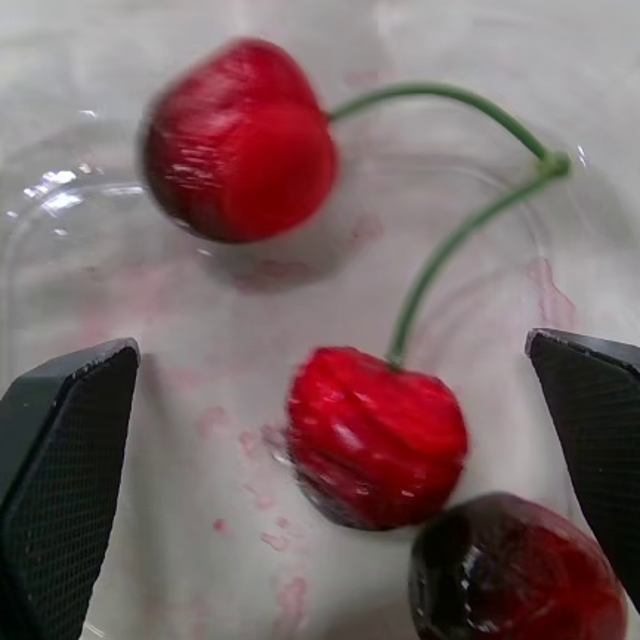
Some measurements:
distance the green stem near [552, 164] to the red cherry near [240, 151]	2.7 in
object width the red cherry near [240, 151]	1.2 in
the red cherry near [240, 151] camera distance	3.5 in
